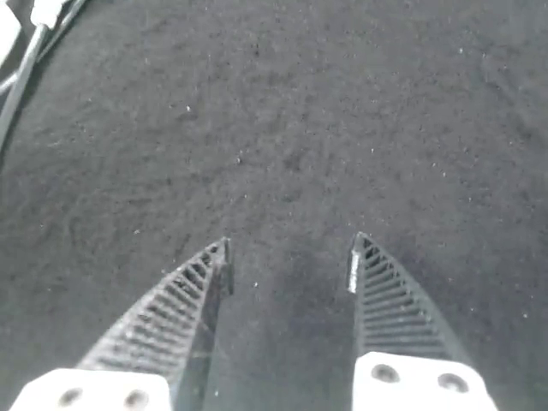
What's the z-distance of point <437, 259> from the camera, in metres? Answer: 0.157 metres
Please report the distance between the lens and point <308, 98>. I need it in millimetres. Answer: 177 millimetres
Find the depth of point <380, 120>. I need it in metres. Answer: 0.174 metres
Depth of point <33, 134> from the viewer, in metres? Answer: 0.171 metres
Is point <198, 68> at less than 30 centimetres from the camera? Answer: yes
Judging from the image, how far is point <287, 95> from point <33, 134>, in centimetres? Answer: 11.3 centimetres
